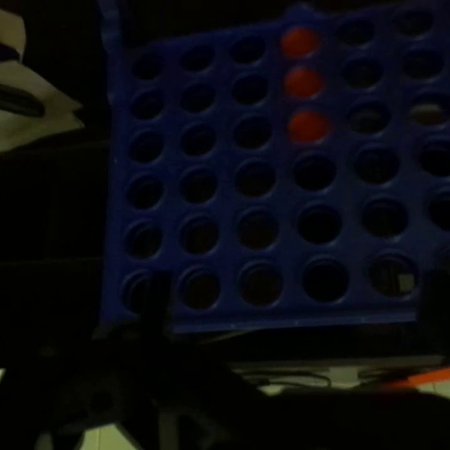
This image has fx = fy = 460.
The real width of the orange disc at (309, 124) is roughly 1.0 in.
